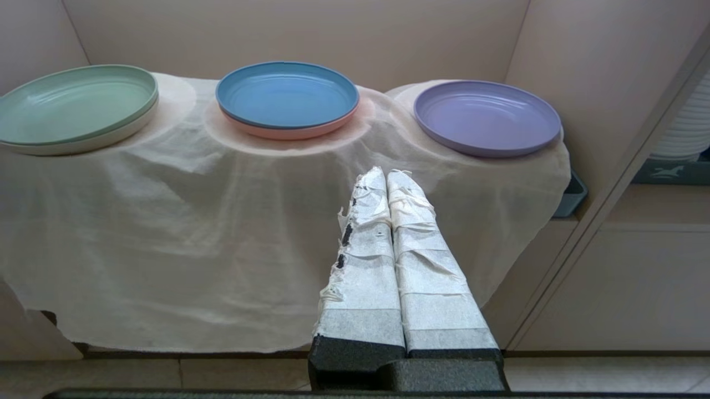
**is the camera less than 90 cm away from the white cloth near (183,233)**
yes

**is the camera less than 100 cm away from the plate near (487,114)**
yes

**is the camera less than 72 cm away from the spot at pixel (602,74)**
yes

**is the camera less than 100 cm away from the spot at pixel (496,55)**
yes

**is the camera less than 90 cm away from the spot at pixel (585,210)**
yes

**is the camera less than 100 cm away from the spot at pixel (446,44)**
yes

